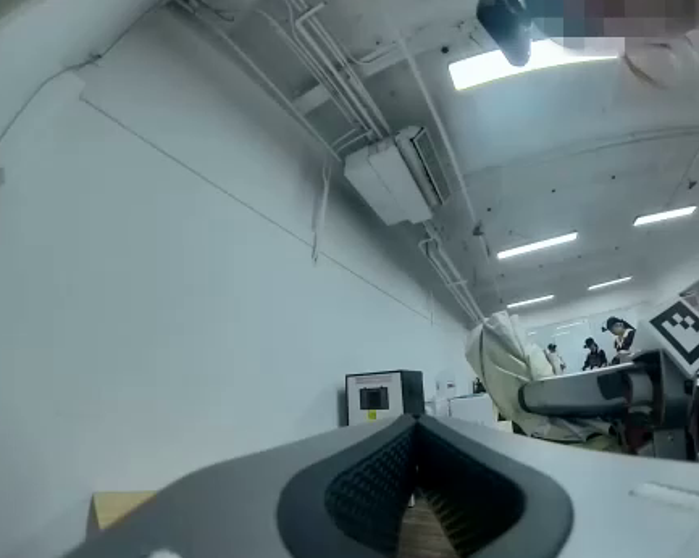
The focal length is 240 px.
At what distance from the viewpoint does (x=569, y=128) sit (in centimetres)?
180.1

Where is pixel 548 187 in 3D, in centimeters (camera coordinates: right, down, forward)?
(298.7, -152.9, 287.5)

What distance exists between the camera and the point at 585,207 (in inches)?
118.65

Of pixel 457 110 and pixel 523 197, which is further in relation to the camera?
pixel 523 197

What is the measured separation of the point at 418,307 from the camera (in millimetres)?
3489

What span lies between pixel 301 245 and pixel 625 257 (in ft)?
25.429

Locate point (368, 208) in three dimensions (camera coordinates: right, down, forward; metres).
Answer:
(0.217, -0.866, 2.971)

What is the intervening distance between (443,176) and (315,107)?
52.68 inches

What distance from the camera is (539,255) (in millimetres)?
4524

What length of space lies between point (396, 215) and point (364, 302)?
1028 mm

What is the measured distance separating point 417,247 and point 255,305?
3.370 m

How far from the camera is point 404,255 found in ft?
11.737

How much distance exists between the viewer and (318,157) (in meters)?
2.234

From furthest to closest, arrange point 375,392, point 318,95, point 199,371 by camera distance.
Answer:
point 318,95
point 375,392
point 199,371

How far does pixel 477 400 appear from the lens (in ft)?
4.333

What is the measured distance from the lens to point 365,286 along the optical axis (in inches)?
93.05

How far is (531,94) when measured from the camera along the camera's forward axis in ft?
5.423

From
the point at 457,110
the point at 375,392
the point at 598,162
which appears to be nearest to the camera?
the point at 375,392

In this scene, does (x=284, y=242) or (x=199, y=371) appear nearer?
(x=199, y=371)

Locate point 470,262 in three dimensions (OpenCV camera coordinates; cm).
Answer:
(260.9, -40.7, 485.7)

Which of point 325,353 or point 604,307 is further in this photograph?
point 604,307

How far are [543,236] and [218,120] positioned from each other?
5.352m

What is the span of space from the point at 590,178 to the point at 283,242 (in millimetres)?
4377
